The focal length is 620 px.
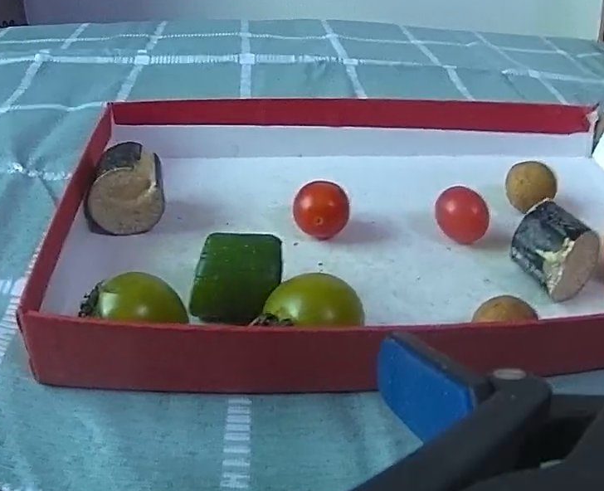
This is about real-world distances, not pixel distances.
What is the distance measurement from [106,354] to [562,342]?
0.155 metres

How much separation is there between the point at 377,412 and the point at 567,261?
0.357ft

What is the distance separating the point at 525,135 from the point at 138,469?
0.305 m

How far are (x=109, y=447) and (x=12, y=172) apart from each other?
0.677 ft

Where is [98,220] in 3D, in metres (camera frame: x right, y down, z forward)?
(-0.092, -0.011, 0.270)

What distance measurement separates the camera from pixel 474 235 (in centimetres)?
28.6

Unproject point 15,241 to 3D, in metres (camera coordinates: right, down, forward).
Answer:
(-0.133, 0.000, 0.268)

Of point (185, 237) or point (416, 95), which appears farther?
point (416, 95)

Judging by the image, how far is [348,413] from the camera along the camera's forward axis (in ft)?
0.664

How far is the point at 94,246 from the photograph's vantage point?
0.267 metres

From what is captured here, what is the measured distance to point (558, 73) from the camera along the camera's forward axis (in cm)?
55.7

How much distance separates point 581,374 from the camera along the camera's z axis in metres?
0.219

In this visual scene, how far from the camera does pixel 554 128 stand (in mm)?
373

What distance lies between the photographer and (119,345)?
0.606 ft

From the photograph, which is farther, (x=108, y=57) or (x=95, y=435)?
(x=108, y=57)

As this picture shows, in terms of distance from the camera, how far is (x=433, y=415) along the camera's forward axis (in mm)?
115

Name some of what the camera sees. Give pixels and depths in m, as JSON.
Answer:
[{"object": "shallow red box", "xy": [194, 355], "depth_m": 0.188}]

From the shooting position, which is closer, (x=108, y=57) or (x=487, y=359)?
(x=487, y=359)
